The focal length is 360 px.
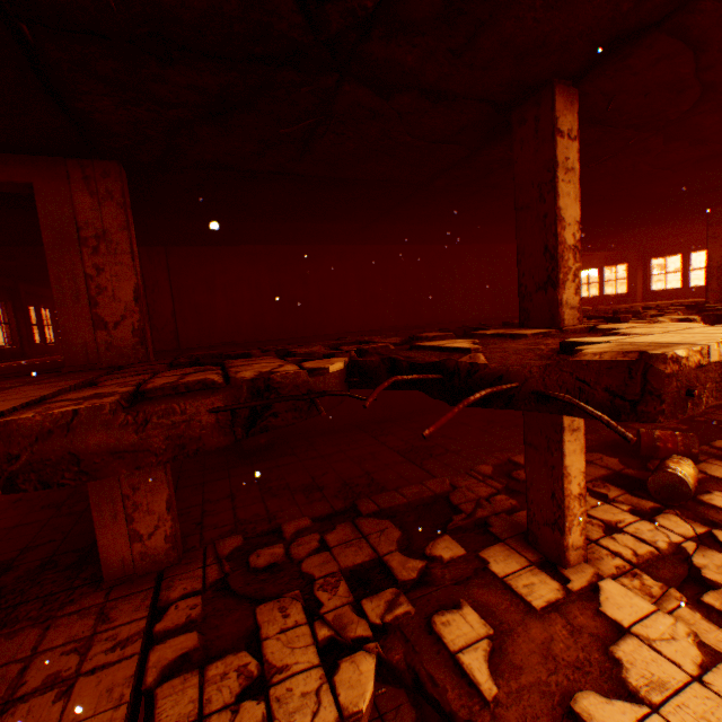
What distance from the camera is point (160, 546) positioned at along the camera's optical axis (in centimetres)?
523

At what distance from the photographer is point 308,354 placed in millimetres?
3604

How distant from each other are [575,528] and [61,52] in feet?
23.1

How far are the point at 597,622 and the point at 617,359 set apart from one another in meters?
3.52

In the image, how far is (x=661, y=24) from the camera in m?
3.20

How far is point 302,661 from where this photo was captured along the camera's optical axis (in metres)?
3.58

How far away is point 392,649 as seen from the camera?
12.1 feet

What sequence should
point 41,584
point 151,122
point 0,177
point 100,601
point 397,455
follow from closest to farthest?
point 151,122 < point 0,177 < point 100,601 < point 41,584 < point 397,455

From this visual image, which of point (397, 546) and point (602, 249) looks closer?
point (397, 546)

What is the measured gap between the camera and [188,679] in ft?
11.5

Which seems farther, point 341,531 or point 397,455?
point 397,455

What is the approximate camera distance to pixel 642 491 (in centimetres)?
610

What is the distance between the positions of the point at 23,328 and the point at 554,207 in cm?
1594

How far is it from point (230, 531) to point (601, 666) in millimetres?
5198

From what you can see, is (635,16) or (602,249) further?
(602,249)

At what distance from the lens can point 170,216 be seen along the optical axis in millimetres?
7000

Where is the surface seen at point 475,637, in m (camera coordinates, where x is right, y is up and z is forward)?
(1.16, -2.80, 3.65)

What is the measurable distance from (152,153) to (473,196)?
18.9ft

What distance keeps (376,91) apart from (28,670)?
7.10 m

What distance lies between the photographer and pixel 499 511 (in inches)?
230

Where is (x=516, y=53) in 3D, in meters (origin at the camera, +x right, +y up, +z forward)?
(1.48, 2.94, 3.45)

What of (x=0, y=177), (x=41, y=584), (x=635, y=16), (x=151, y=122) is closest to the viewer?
(x=635, y=16)

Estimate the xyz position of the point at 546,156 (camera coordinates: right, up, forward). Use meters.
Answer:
(2.07, 2.29, 4.03)
